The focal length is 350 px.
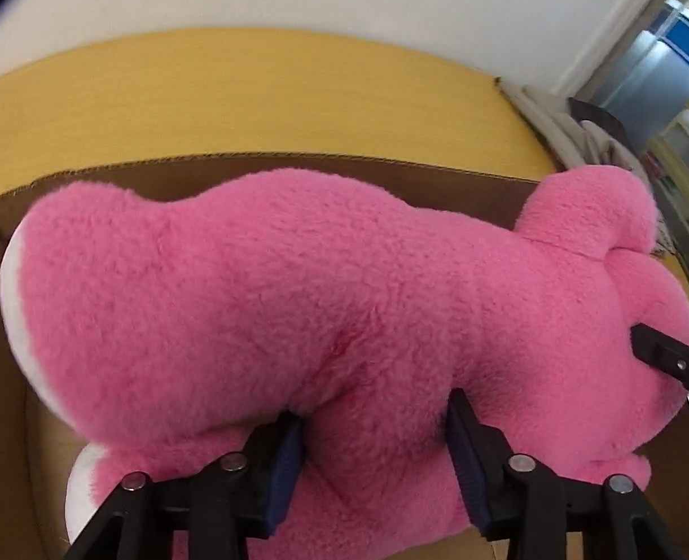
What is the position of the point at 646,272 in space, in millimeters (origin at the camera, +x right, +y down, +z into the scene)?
(149, -7, 124)

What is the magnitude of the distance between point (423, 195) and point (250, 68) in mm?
292

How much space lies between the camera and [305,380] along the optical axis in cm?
8.8

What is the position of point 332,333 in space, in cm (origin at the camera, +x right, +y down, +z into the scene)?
(-0.3, 1.3, 8.5)

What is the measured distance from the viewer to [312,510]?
3.36 inches

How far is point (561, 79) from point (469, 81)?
355 millimetres

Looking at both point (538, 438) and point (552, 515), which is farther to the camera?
point (538, 438)

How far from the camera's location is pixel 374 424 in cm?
8.8

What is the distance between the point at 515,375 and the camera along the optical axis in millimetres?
107

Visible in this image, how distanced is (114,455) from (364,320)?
80 mm

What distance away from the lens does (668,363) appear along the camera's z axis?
0.103 meters

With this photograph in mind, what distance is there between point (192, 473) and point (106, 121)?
1.099 feet

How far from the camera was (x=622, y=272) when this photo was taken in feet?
0.422

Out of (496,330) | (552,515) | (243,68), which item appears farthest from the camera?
(243,68)

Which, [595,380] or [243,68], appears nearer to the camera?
[595,380]

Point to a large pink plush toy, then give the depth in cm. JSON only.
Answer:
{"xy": [284, 308], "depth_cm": 8.0}

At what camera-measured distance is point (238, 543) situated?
1.92 inches

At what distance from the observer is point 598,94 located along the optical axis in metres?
0.586
